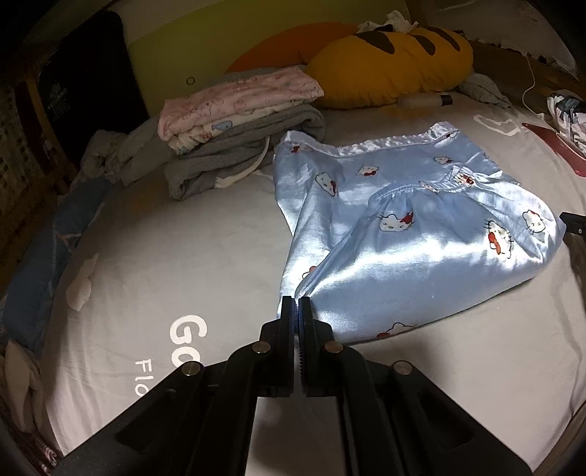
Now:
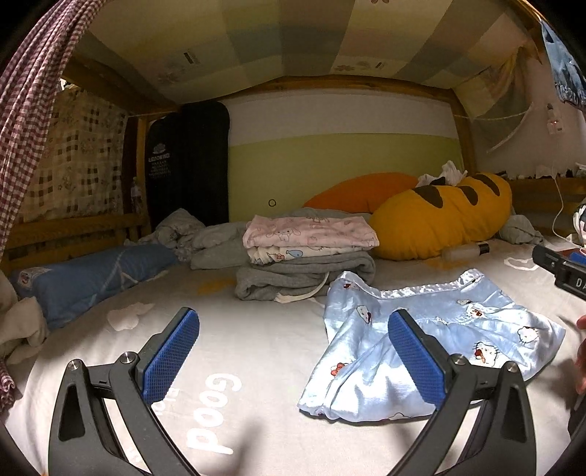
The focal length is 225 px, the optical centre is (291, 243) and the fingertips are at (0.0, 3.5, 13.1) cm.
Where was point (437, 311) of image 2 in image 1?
[415, 171]
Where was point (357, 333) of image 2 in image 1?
[324, 215]
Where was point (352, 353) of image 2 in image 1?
[324, 246]
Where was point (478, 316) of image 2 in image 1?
[469, 183]
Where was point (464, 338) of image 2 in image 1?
[467, 213]
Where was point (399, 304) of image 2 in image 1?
[364, 162]
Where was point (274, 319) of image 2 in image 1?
[217, 213]
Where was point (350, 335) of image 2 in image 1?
[316, 220]
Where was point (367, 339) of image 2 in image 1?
[338, 218]
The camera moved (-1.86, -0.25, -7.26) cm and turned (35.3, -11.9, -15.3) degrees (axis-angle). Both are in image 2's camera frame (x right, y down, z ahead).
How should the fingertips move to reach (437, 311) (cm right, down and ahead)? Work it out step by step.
Same point in image 1: (415, 171)
Lens distortion: too large to triangulate
Depth by eye: about 26.3 cm
Right of the camera: about 21.0 cm
Down from the camera: about 9.8 cm
Offset = (right, down, depth) - fingertips = (21.0, 9.8, 26.3) - (0.0, 3.5, 13.1) = (21.0, 6.3, 13.2) cm
Between the fingers? no
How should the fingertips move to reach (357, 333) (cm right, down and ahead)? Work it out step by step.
Same point in image 1: (324, 215)
Lens distortion: too large to triangulate
Depth by eye: about 22.3 cm
Right of the camera: about 7.1 cm
Down from the camera: about 9.8 cm
Offset = (right, down, depth) - fingertips = (7.1, 9.8, 22.3) - (0.0, 3.5, 13.1) = (7.1, 6.3, 9.2) cm
Between the fingers? no
